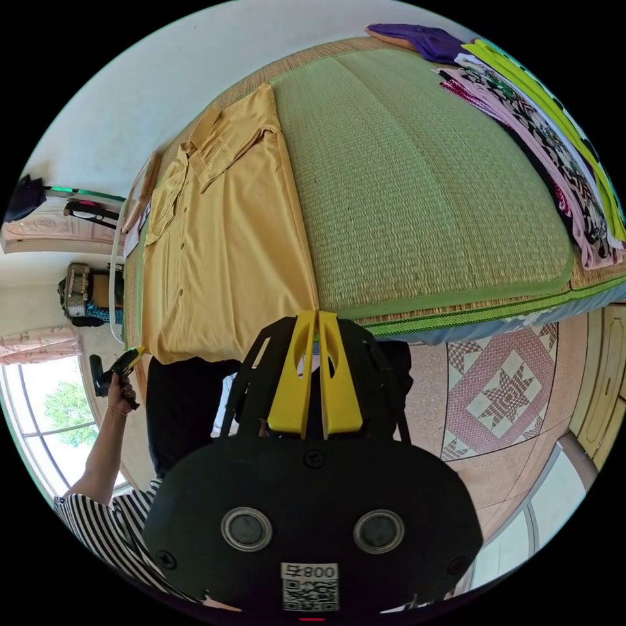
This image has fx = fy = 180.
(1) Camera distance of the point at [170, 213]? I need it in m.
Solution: The camera is 0.368 m from the point at [170, 213].
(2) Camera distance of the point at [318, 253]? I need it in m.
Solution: The camera is 0.202 m from the point at [318, 253].
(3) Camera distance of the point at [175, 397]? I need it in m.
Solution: The camera is 0.383 m from the point at [175, 397].
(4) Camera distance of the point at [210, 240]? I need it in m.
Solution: The camera is 0.283 m from the point at [210, 240].
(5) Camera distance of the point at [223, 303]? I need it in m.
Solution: The camera is 0.264 m from the point at [223, 303].
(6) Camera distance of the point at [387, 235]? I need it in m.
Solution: The camera is 0.169 m from the point at [387, 235].
